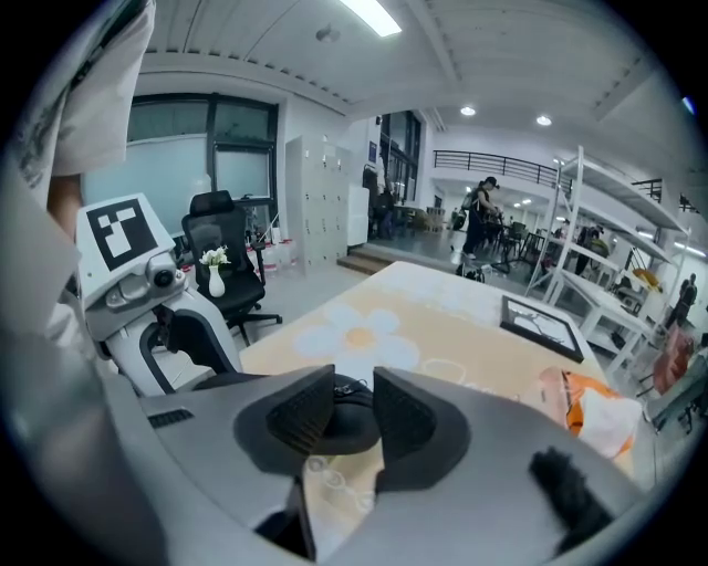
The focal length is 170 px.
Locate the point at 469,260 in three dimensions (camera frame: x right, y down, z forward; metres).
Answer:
(1.890, -0.381, 2.497)

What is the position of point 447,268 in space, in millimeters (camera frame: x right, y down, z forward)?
(1264, -208, 2179)

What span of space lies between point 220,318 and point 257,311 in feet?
5.15

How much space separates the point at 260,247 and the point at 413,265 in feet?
3.22

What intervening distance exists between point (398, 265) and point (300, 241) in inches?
73.20

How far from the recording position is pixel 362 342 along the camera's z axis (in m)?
0.23

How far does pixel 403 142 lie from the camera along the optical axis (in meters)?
3.67

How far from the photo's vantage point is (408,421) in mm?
61

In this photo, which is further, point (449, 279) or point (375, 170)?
point (375, 170)

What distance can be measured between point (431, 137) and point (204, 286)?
19.056ft

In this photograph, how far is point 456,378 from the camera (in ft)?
0.58

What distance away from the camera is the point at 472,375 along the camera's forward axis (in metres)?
0.18

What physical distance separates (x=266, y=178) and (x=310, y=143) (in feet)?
2.74

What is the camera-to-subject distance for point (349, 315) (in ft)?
0.95

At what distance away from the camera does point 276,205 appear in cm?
214.0

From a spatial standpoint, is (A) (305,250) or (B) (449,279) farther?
(A) (305,250)

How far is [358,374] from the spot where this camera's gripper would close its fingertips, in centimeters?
9.9

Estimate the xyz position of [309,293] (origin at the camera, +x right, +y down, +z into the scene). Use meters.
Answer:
(-0.546, 0.121, 1.810)

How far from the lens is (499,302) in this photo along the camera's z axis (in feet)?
1.14

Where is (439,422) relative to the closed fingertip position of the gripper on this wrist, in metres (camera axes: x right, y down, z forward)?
(0.034, -0.006, -0.064)

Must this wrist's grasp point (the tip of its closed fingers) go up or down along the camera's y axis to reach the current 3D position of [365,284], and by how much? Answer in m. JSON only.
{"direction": "up", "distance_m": 0.048}

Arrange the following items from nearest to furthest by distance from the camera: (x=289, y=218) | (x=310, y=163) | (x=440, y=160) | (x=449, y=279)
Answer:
1. (x=449, y=279)
2. (x=310, y=163)
3. (x=289, y=218)
4. (x=440, y=160)

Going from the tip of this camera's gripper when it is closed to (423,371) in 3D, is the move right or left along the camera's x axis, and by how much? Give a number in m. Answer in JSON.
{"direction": "right", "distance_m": 0.090}

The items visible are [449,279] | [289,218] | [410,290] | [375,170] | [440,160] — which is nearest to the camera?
[410,290]

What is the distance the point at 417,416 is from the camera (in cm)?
5.7

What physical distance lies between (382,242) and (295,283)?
1.90 meters

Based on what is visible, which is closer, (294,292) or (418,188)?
(294,292)
